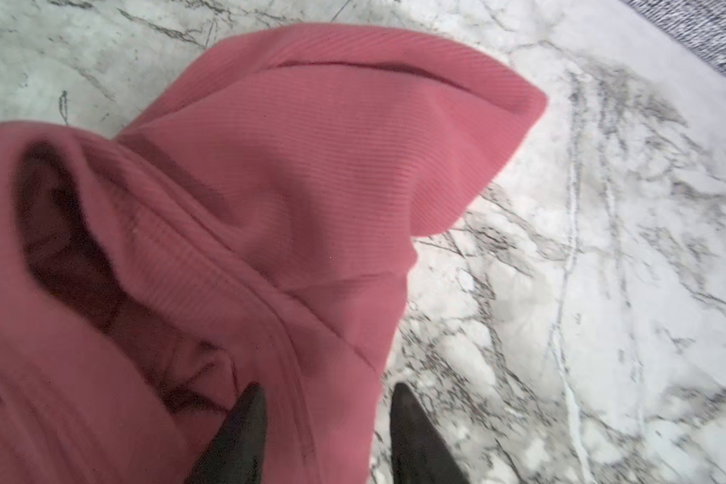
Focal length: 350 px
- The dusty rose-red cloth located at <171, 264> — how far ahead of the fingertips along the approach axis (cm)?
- roughly 1.7 centimetres
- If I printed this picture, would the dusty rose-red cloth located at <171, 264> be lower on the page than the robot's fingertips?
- nope
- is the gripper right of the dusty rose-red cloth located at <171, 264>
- yep
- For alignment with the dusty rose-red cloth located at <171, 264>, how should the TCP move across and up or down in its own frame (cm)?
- left by 4.0 centimetres, up by 3.2 centimetres
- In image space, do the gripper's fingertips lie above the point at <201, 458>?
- yep
